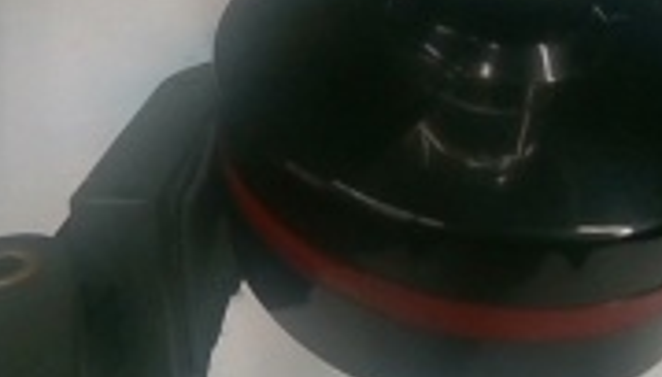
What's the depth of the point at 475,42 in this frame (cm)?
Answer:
7.3
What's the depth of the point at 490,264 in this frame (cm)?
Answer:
6.6
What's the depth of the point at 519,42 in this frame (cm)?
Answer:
7.2
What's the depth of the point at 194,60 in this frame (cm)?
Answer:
19.8
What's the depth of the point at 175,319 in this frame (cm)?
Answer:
7.4
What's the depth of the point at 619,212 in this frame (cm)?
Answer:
6.5
